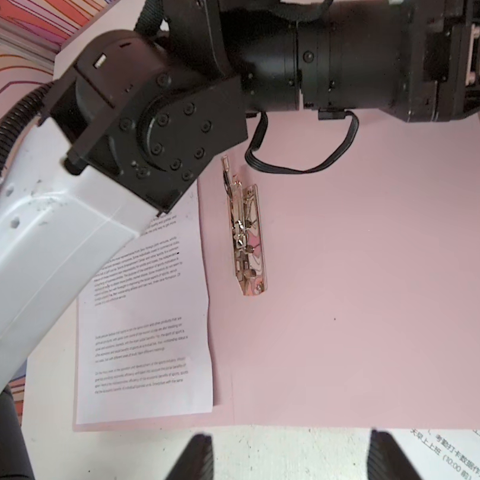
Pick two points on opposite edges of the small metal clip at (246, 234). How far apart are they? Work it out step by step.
True size ≈ 10.9 cm
Opposite edges: (240, 180), (253, 295)
Apparent size = √((253 - 240)² + (295 - 180)²) = 116 px
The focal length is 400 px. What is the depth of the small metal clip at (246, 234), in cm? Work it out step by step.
Distance = focal length × true size / apparent size = 400 × 10.9 / 116 = 37.6 cm
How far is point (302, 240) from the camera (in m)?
0.35
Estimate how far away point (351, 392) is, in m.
0.30
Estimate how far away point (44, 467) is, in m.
0.58
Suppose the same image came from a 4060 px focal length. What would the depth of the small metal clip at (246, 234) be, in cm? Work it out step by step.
Distance = focal length × true size / apparent size = 4060 × 10.9 / 116 = 381.5 cm
